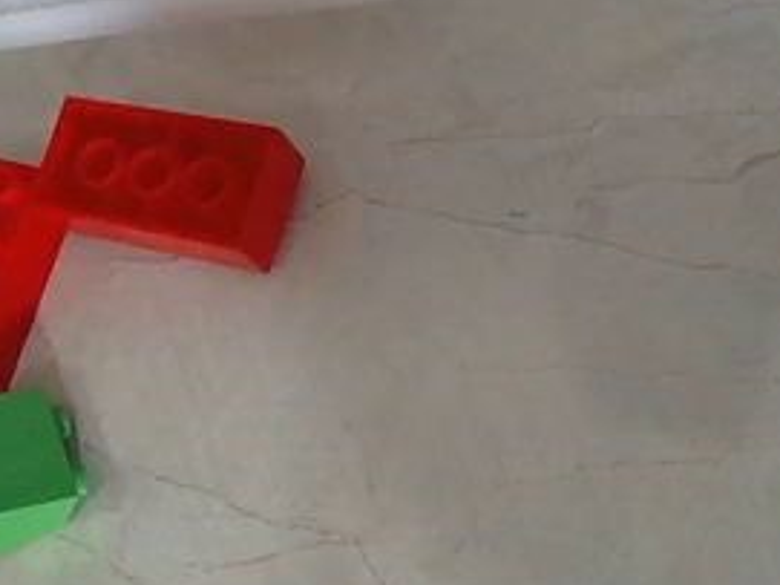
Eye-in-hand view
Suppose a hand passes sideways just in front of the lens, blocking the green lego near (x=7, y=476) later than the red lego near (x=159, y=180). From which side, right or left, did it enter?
right
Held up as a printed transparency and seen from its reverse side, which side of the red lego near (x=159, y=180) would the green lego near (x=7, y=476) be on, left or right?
right
